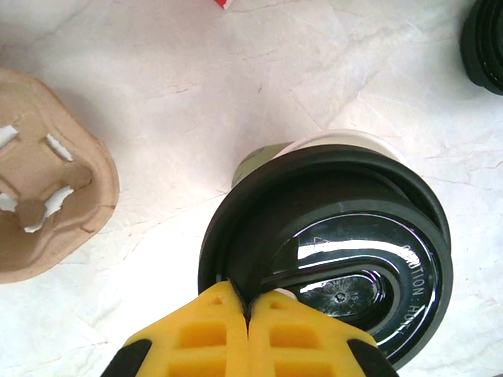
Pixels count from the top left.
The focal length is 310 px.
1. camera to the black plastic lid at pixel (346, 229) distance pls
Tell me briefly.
About 3.3 inches from the camera.
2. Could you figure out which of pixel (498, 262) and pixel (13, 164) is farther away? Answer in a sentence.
Pixel (498, 262) is the farther one.
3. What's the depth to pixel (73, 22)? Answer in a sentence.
It's 7.6 inches away.
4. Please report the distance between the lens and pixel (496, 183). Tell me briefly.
Roughly 11.6 inches.
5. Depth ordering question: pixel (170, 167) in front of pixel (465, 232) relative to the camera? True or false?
True.
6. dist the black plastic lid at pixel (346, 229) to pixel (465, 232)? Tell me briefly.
11.1 inches or so.
